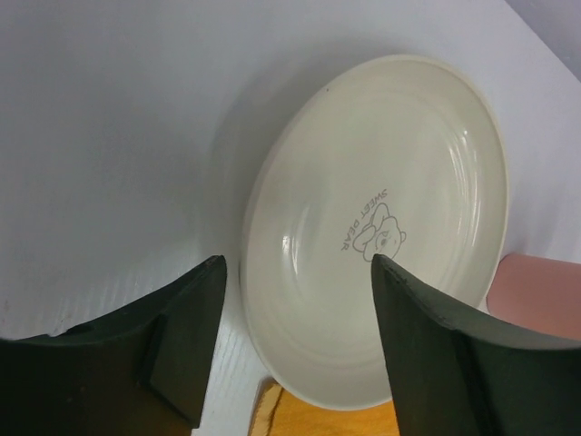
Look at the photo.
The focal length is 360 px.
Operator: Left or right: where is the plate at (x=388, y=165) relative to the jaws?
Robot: Right.
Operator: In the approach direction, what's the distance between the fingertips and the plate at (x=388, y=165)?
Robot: 7.9 cm.
